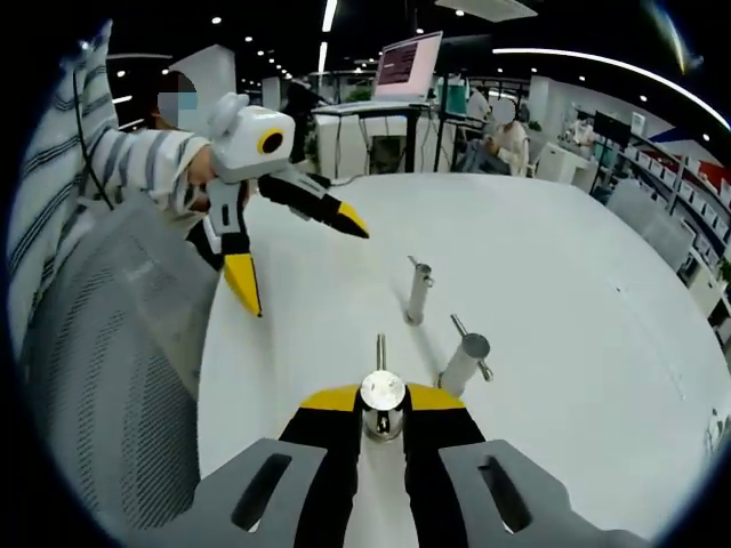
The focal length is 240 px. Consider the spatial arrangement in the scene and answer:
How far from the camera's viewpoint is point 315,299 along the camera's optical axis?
0.247m

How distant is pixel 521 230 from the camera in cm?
37.3

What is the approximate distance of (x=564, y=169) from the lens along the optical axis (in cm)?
217.6

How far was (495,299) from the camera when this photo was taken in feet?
0.819

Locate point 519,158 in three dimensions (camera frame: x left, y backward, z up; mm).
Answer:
(-1196, -1606, 1024)

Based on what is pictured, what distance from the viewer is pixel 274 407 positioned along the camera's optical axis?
160 millimetres

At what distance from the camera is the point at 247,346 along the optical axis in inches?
7.84

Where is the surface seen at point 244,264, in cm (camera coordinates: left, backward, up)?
(9.8, -15.9, 1.1)

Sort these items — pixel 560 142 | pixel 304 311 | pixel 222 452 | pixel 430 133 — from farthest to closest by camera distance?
pixel 560 142
pixel 430 133
pixel 304 311
pixel 222 452

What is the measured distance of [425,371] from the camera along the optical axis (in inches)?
7.44

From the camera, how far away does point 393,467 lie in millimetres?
130

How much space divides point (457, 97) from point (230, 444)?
2.016 m

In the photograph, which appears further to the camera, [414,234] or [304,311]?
[414,234]

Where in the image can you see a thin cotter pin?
(379, 346)

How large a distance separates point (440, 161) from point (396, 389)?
2.226 m

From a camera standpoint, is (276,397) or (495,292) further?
(495,292)

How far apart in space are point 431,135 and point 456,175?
4.866 feet

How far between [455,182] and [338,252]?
1.242 feet
